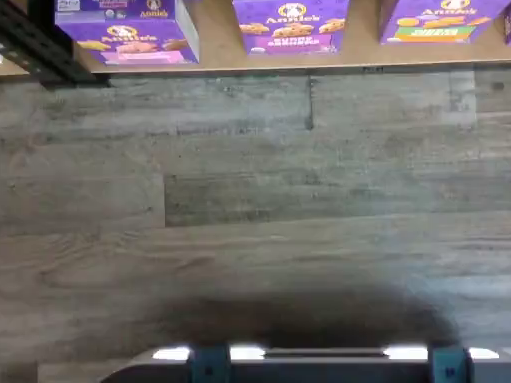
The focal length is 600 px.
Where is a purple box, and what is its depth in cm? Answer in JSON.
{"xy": [291, 7], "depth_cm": 72.7}
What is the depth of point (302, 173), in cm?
95.4
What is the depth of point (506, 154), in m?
0.961
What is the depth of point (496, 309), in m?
0.936
